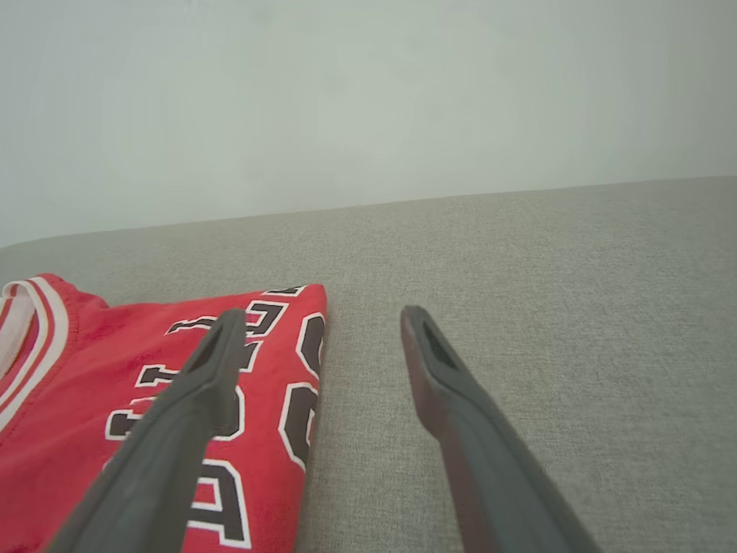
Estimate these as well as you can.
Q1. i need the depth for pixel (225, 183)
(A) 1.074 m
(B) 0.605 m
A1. (B)

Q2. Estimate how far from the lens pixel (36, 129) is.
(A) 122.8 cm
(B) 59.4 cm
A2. (B)

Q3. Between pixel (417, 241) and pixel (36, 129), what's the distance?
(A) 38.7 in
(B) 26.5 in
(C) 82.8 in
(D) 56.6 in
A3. (B)

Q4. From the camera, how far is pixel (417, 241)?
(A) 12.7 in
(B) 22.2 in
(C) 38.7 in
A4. (A)

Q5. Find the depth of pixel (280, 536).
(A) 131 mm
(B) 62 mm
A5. (A)

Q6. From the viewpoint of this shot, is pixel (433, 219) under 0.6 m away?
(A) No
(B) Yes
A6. (B)

